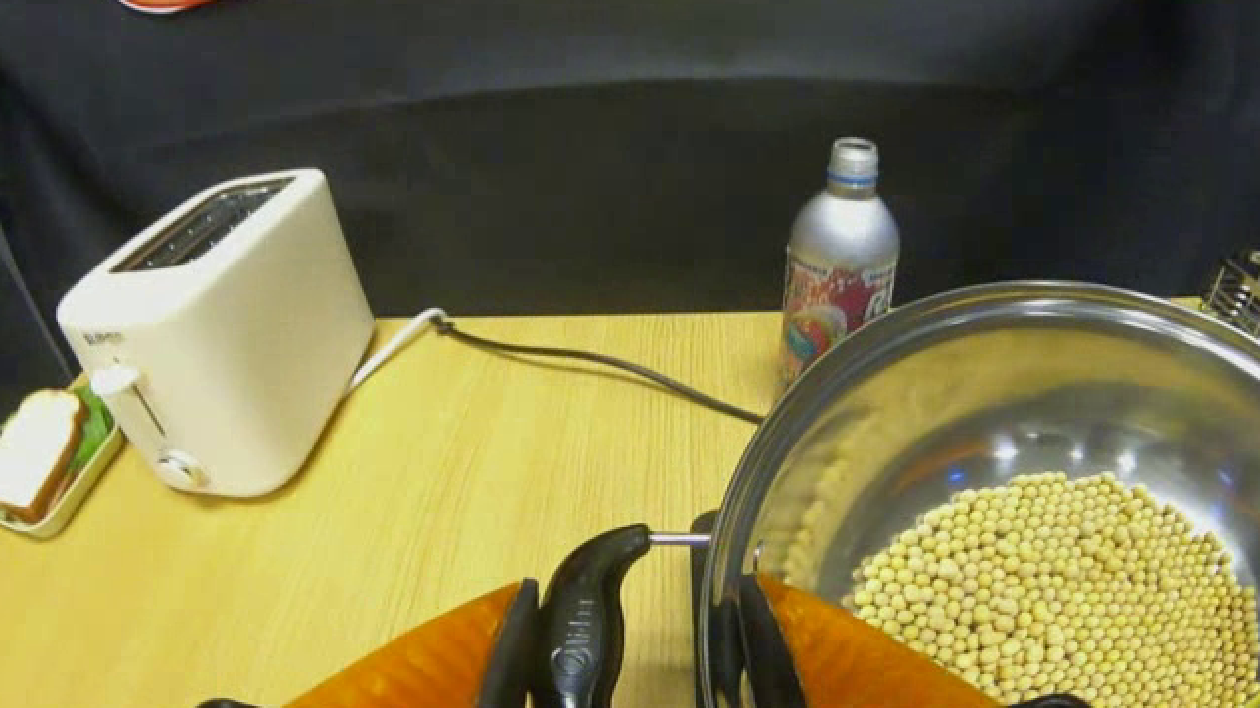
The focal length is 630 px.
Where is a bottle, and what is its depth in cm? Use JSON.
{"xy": [835, 255], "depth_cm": 29.9}
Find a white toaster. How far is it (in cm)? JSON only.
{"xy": [225, 327], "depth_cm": 27.6}
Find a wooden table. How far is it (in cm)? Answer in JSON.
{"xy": [283, 583], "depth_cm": 26.5}
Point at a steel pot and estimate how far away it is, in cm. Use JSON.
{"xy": [1060, 384], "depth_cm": 22.3}
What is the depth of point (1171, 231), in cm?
54.4
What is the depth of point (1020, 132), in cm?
50.8
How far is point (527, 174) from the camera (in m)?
0.53
